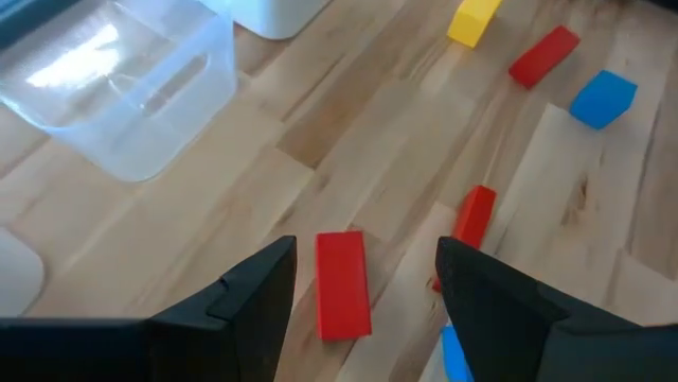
Q1. How wide does the red block at (344, 322) measure?
[1] 2.9 cm [2] 1.5 cm
A1. [1]

Q2. Give an estimate of the overall length of the red block at (344, 322).
[1] 6.0 cm [2] 19.0 cm [3] 8.9 cm [4] 13.0 cm
A2. [1]

Q3. Tell me the distance from the camera to the red block at (344, 322).
[1] 19.0 cm [2] 28.4 cm
A3. [1]

